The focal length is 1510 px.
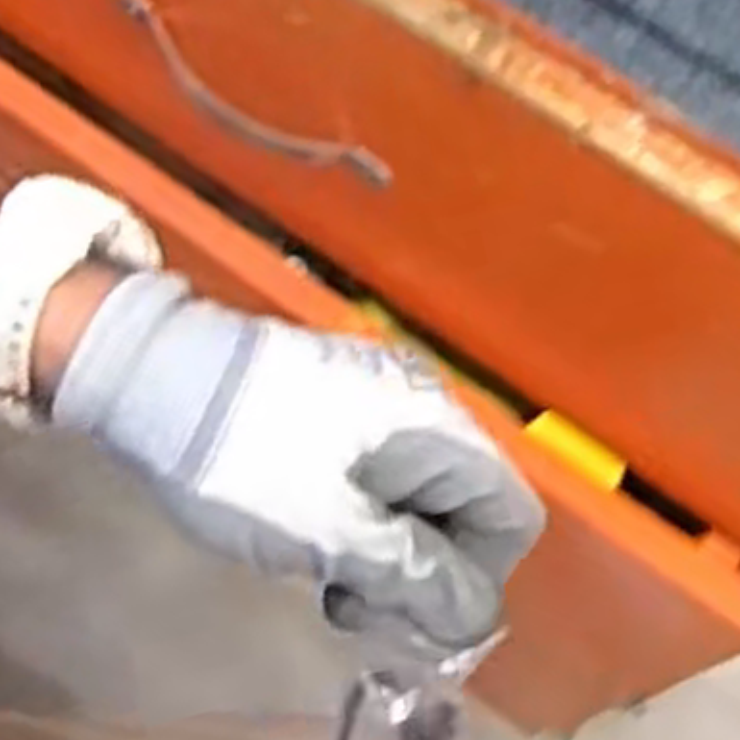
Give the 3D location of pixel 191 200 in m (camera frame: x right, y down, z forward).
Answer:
(-0.087, -0.082, 0.724)

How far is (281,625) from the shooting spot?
1.075 metres

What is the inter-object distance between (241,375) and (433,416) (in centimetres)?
5.4

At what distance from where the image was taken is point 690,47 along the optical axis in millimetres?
503

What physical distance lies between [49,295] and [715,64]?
0.232 metres

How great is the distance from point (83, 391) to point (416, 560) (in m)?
0.103

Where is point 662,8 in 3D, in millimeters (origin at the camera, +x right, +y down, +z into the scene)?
(95, -119, 506)

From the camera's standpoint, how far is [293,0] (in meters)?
0.537

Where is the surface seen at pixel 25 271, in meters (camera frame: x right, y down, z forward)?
(-0.097, -0.028, 0.419)

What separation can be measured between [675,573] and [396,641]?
0.851ft

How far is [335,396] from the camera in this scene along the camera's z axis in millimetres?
416

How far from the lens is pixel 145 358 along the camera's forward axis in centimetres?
41.3

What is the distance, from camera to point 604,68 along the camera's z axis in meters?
0.500

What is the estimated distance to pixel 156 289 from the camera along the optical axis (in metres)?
0.430

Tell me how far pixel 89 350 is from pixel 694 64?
0.223 m

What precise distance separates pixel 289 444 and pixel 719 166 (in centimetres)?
17.8

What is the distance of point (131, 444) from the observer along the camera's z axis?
41.6 centimetres

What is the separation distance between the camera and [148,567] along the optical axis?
3.688 feet
